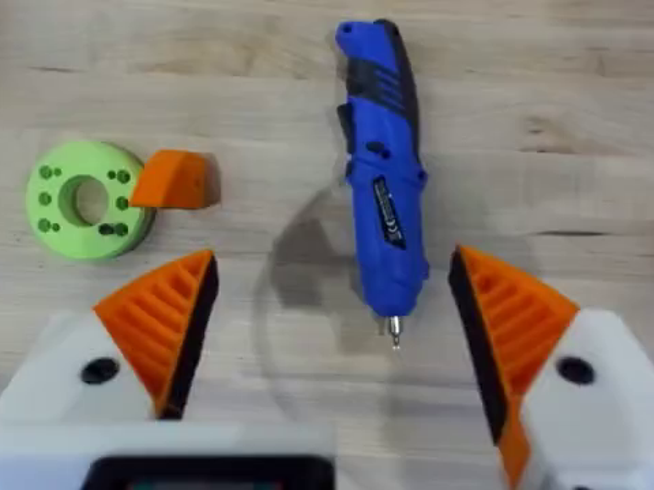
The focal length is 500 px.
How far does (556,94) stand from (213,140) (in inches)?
10.08

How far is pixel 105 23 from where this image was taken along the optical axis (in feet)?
1.222

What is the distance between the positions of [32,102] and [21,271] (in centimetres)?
13.1

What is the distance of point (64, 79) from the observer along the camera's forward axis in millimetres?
376

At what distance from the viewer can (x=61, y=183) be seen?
36.0 centimetres

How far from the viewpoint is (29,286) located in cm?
38.8

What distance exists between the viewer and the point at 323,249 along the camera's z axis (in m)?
0.377

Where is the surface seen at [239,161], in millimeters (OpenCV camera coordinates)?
(-66, -63, 375)

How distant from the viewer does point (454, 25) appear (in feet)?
1.191

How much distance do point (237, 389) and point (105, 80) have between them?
257mm

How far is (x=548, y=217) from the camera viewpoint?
370mm

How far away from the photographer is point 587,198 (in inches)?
14.48

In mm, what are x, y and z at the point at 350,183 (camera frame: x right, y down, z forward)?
(16, -43, 341)

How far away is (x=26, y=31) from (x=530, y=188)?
0.398 meters

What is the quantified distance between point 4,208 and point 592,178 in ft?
1.461

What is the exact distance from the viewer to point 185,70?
37.2 centimetres

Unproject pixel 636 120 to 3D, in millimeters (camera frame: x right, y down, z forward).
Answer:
(226, -91, 363)

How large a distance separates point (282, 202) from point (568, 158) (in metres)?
0.214
